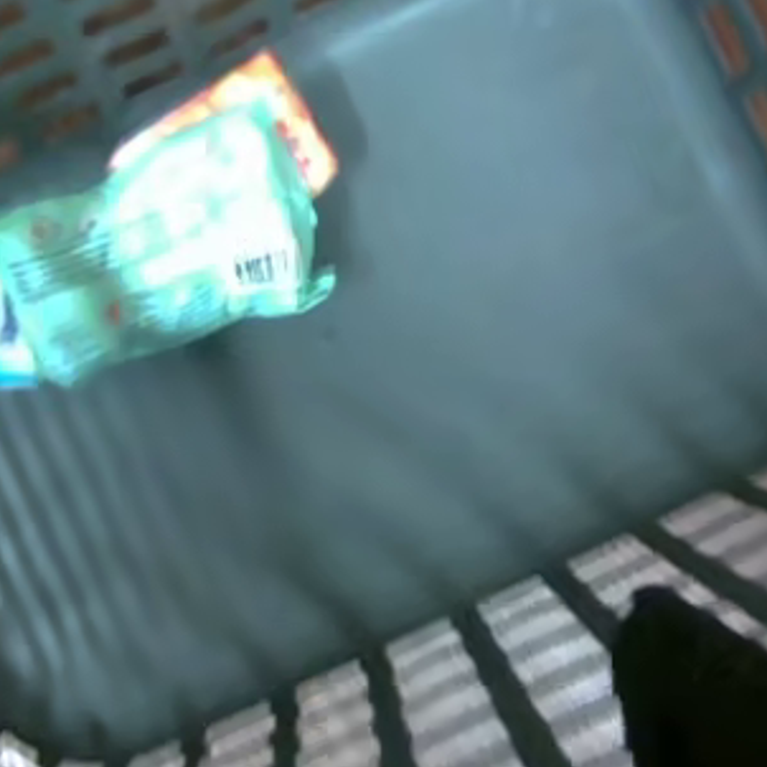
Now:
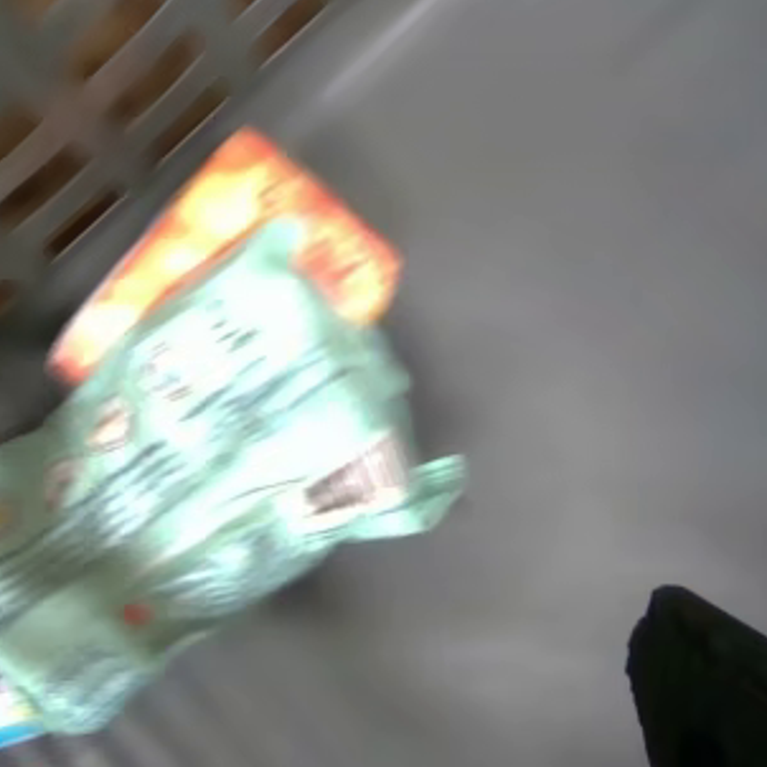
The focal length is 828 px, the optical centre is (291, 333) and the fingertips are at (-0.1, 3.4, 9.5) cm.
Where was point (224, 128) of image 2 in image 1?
[257, 48]
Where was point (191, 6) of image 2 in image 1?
out of view
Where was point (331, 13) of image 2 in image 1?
out of view
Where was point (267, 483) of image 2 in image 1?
[214, 255]
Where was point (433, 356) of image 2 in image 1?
[350, 222]
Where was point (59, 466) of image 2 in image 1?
[92, 213]
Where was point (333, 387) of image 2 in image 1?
[269, 205]
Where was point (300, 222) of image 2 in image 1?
[283, 112]
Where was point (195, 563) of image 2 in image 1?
[160, 293]
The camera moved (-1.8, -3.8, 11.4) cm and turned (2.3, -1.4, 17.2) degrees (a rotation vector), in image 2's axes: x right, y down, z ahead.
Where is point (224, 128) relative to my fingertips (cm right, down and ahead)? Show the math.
Match in image 1: (257, 48)
Lens distortion: small
Without the rotation = (257, 48) rotated by (-2.3, 1.4, -17.2) degrees = (201, 104)
Disparity in y = 104 - 128 = -24 px
Pixels from centre = 104 - 333 = -229 px
Depth = (focal length * move down - pixels from centre * move ahead) / disparity = (828 * (-3.8) - (-229) * 11.4) / (-24) = (-3146.4 - (-2610.6)) / (-24) = -535.8 / (-24) = 22.3 cm
Right of the camera = (x - centre x) * depth / focal length = (224 - 291) * 22.3 / 828 = -1.8 cm
Down from the camera = (y - centre y) * depth / focal length = (128 - 333) * 22.3 / 828 = -5.5 cm
From the fingertips = (right, down, depth) - fingertips = (-1.8, -5.5, 22.3) - (-0.1, 3.4, 9.5) = (-1.7, -8.9, 12.8) cm
Between the fingers? no
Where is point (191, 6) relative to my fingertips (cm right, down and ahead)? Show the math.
Match in image 1: out of view, so can't triangulate
Estimated depth ~ 17.1 cm
Right of the camera = (x - centre x) * depth / focal length = (191 - 291) * 17.1 / 828 = -2.1 cm
Down from the camera = (y - centre y) * depth / focal length = (6 - 333) * 17.1 / 828 = -6.8 cm
From the fingertips = (right, down, depth) - fingertips = (-2.1, -6.8, 17.1) - (-0.1, 3.4, 9.5) = (-2.0, -10.2, 7.6) cm
Between the fingers? no
